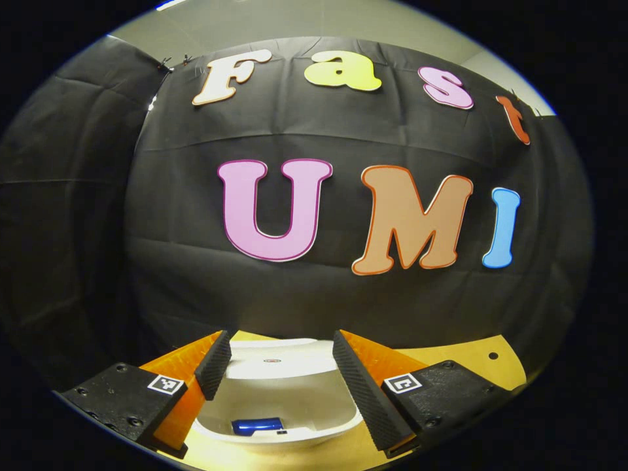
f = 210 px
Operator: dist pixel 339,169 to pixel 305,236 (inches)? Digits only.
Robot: 8.0
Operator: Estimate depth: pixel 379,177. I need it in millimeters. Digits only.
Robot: 416
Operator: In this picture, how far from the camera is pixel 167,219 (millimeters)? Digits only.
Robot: 543
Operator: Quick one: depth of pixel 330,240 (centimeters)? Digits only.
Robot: 50.2
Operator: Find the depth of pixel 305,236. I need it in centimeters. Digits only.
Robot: 50.6
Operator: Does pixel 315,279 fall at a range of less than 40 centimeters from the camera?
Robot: nope
